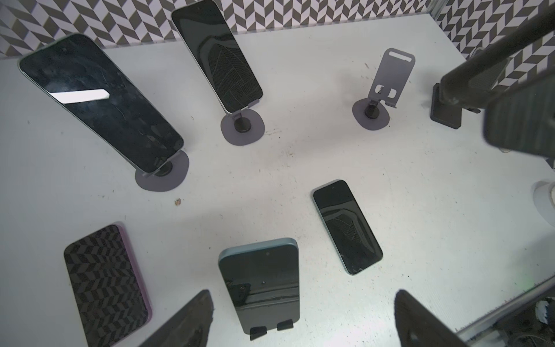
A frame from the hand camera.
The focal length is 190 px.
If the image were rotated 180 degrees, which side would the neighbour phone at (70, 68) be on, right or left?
right
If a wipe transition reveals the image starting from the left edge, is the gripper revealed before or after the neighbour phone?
after
